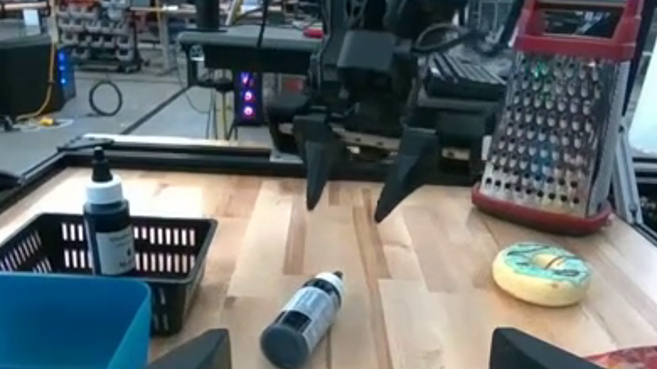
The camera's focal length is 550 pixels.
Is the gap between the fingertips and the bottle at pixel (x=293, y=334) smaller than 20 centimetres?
Nope
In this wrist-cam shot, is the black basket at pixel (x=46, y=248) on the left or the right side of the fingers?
Left
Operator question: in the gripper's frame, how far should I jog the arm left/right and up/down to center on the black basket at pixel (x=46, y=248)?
9.4 inches left and 3.8 inches down
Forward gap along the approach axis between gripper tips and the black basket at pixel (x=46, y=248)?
Approximately 13.2 inches
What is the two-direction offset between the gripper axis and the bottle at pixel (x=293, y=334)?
1.0 inches left and 4.6 inches down
